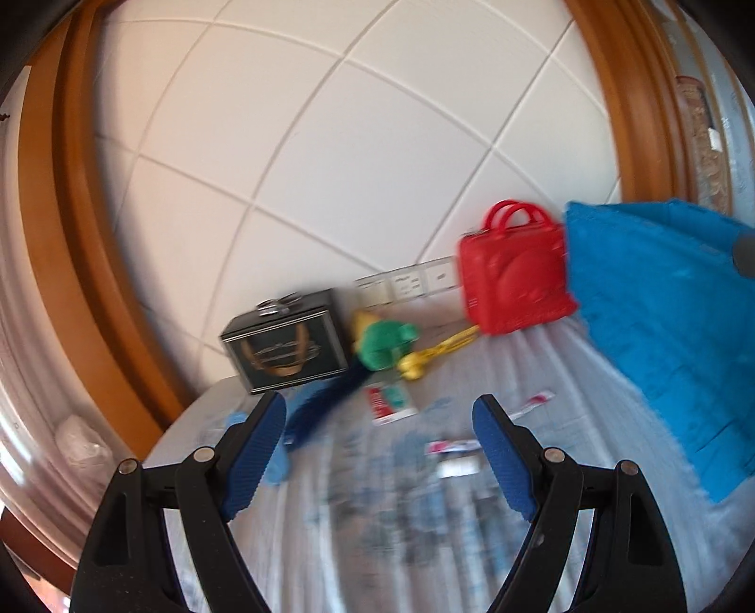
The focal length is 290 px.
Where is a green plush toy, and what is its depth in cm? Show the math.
Position in the image: (386, 341)
Edge pixels: (371, 370), (398, 321)
Apparent size = sqrt((398 - 371)^2 + (370 - 321)^2) = 56 px
Physical size ≈ 11.9 cm
Depth = focal length * physical size / apparent size = 290 * 11.9 / 56 = 61.6 cm
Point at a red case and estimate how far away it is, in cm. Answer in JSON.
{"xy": [512, 271], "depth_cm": 54.6}
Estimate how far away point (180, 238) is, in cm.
60.2
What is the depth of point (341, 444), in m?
0.477
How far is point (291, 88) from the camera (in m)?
0.487
